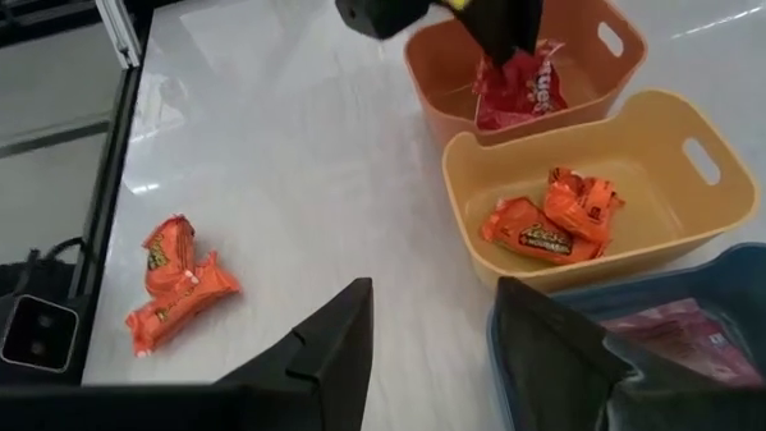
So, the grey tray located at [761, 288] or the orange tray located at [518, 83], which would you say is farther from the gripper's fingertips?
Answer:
the orange tray
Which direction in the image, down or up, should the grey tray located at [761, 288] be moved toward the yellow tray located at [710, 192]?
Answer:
up
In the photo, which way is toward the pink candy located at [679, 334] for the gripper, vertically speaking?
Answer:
down
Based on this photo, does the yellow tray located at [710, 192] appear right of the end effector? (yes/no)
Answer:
yes
